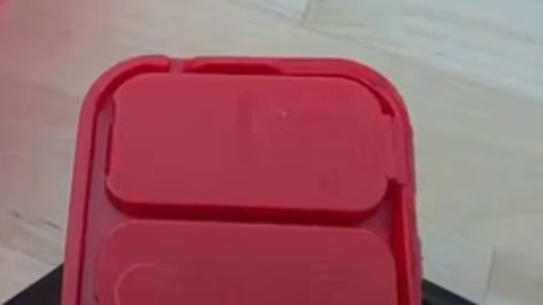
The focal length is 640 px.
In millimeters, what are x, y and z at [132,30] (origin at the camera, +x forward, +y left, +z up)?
(189, 42, 37)

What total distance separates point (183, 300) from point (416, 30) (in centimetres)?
14.4

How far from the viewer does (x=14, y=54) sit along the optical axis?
0.181 metres

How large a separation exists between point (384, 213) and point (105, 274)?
1.55 inches

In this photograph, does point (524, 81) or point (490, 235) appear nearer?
point (490, 235)

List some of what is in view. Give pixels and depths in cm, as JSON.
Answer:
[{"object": "flat red plastic box", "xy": [246, 292], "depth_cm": 8.3}]

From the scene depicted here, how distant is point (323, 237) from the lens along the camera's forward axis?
8.7 centimetres

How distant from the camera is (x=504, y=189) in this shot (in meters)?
0.185

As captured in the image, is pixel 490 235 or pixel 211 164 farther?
pixel 490 235

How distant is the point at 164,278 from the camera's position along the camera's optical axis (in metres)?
0.081

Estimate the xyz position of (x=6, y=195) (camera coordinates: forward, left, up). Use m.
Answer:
(0.164, 0.072, -0.012)

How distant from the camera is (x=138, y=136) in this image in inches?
3.45

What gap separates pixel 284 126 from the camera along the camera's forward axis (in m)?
0.092

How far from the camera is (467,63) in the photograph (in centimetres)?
20.0

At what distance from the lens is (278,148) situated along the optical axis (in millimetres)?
90

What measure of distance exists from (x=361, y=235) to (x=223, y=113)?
0.025 meters

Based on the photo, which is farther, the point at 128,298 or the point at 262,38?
the point at 262,38
